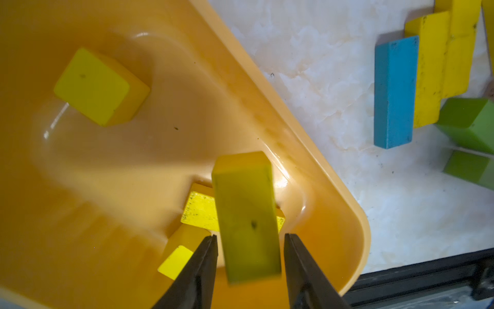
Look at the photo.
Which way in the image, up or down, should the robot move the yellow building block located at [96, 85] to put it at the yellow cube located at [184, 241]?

down

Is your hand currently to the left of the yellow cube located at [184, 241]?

nope

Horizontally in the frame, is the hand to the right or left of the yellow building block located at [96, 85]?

right

